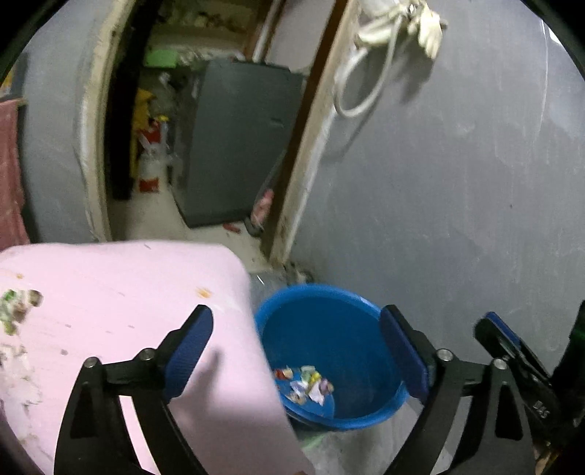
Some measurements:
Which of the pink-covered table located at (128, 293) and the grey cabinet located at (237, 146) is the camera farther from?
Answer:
the grey cabinet
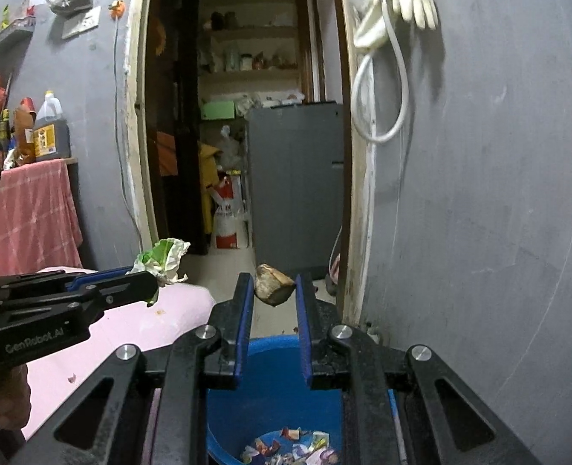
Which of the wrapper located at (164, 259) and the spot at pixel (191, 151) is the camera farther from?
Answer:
the spot at pixel (191, 151)
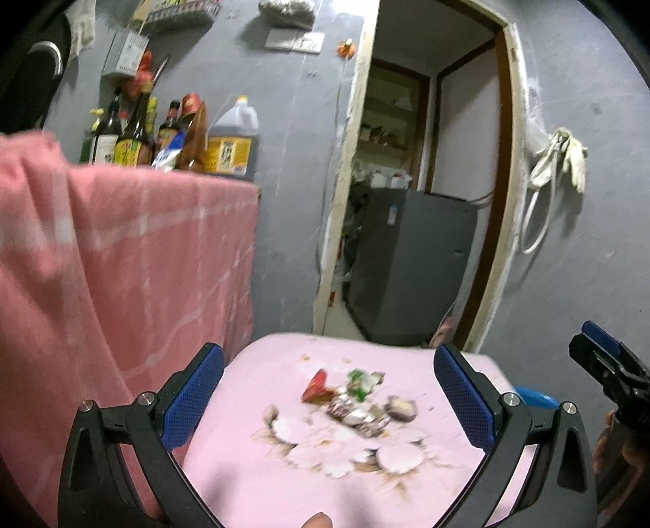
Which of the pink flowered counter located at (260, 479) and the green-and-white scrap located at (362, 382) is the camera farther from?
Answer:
the green-and-white scrap
